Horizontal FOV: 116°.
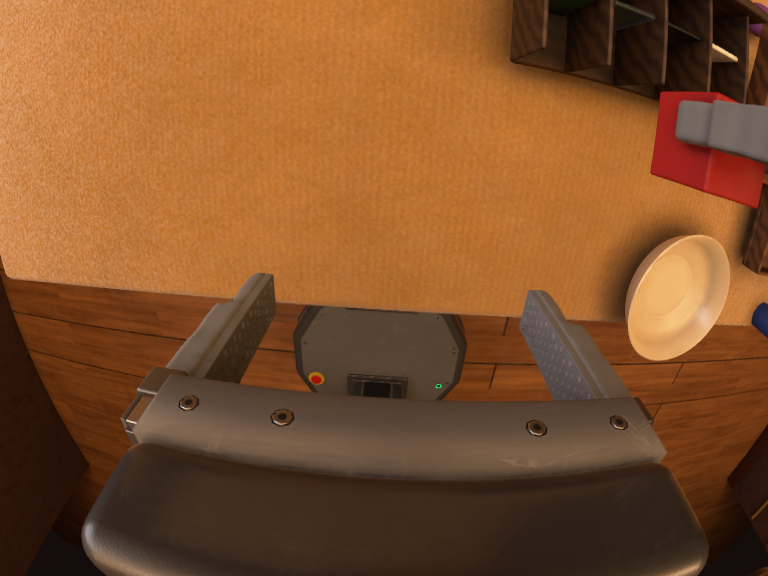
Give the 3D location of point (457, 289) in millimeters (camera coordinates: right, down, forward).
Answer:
(85, 2, 433)

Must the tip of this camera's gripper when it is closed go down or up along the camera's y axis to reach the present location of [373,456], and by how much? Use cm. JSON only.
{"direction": "down", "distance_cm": 2.4}

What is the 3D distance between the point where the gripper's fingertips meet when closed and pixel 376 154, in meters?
0.250

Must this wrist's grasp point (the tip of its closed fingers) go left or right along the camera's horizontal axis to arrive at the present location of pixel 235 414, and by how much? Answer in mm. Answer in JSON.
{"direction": "left", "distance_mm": 37}

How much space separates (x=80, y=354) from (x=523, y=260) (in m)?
2.074

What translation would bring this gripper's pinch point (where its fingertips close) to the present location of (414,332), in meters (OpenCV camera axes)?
(0.077, 0.117, 0.875)

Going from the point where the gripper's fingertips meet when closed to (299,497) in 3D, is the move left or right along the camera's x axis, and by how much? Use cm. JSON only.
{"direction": "left", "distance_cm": 2.0}

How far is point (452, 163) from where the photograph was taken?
1.213 feet

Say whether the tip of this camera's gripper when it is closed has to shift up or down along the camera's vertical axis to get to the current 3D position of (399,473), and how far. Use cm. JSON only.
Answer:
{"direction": "down", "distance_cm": 2.6}

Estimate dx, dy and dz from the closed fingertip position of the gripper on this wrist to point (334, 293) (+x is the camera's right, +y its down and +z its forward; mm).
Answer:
(-65, 0, 277)

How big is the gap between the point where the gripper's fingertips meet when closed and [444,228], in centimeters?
25.4

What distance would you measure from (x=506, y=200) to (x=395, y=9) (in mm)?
230

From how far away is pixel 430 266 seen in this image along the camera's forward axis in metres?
0.421

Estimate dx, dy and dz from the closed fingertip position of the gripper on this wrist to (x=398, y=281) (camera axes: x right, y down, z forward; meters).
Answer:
(0.009, -0.013, 0.267)

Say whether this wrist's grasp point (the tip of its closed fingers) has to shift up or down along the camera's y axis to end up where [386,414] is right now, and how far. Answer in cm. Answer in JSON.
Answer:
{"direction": "down", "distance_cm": 1.9}

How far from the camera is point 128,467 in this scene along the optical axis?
0.051 meters

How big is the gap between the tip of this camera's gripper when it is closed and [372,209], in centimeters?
24.8

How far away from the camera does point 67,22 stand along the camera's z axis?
0.921 ft

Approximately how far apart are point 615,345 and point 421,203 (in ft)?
4.486

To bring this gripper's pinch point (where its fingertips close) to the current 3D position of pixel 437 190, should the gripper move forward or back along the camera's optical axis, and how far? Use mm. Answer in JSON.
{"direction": "forward", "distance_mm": 219}
